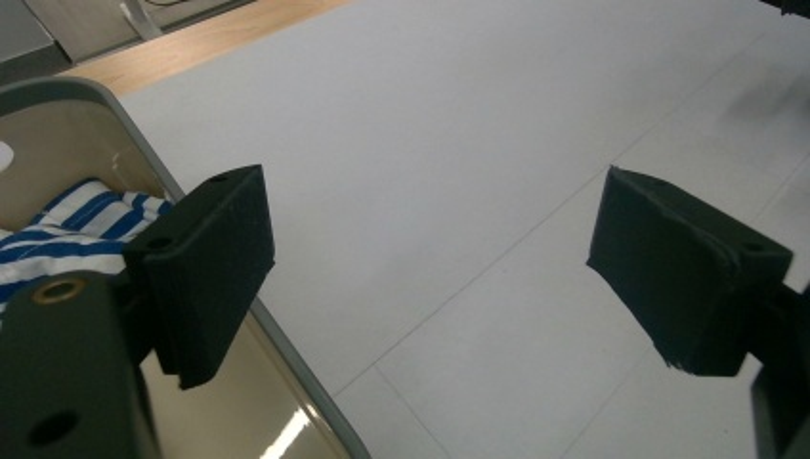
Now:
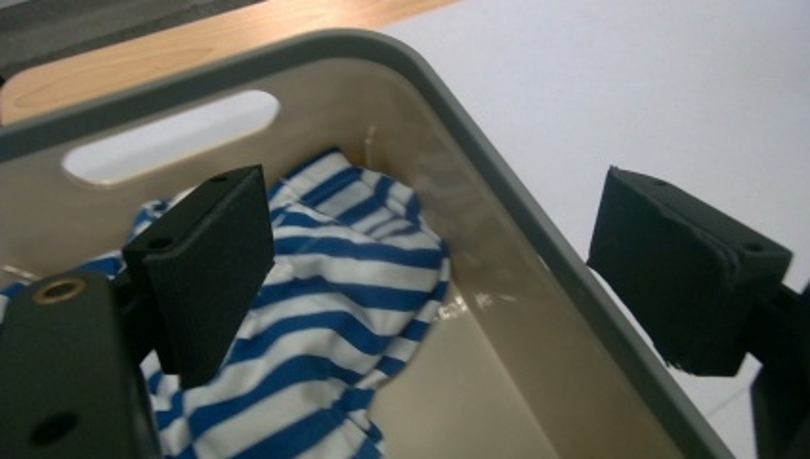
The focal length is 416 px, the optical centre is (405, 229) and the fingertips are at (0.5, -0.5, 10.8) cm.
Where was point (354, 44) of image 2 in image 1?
[62, 89]
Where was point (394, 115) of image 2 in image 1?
[121, 142]
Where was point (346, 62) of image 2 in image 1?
[64, 103]
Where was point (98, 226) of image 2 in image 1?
out of view
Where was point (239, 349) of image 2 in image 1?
out of view
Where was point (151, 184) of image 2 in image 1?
out of view
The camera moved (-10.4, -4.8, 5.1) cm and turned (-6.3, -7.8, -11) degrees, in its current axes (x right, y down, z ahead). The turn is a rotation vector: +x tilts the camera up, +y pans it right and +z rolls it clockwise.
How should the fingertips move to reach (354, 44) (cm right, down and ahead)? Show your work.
In image 1: (62, 89)
Lens distortion: small
Without the rotation = (62, 89) rotated by (6.3, 7.8, 11) degrees = (168, -4)
Disparity in x = 168 − 354 = -186 px
Pixels from centre = 168 − 405 = -237 px
Depth = (focal length × move right − pixels from centre × move ahead) / disparity = (416 × (-10.4) − (-237) × 5.1) / (-186) = (-4326.4 − (-1208.7)) / (-186) = -3117.7 / (-186) = 16.8 cm
Right of the camera = (x − centre x) × depth / focal length = (354 − 405) × 16.8 / 416 = -2.1 cm
Down from the camera = (y − centre y) × depth / focal length = (44 − 229) × 16.8 / 416 = -7.5 cm
From the fingertips = (right, down, depth) − fingertips = (-2.1, -7.5, 16.8) − (0.5, -0.5, 10.8) = (-2.6, -7.0, 6.0) cm
If I closed now, would that point be between the fingertips? no
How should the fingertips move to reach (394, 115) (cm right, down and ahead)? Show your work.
In image 1: (121, 142)
Lens distortion: small
Without the rotation = (121, 142) rotated by (6.3, 7.8, 11) degrees = (213, 56)
Disparity in x = 213 − 394 = -181 px
Pixels from centre = 213 − 405 = -192 px
Depth = (focal length × move right − pixels from centre × move ahead) / disparity = (416 × (-10.4) − (-192) × 5.1) / (-181) = (-4326.4 − (-979.2)) / (-181) = -3347.2 / (-181) = 18.5 cm
Right of the camera = (x − centre x) × depth / focal length = (394 − 405) × 18.5 / 416 = -0.5 cm
Down from the camera = (y − centre y) × depth / focal length = (115 − 229) × 18.5 / 416 = -5.1 cm
From the fingertips = (right, down, depth) − fingertips = (-0.5, -5.1, 18.5) − (0.5, -0.5, 10.8) = (-1.0, -4.6, 7.7) cm
If I closed now, would that point be between the fingertips? no
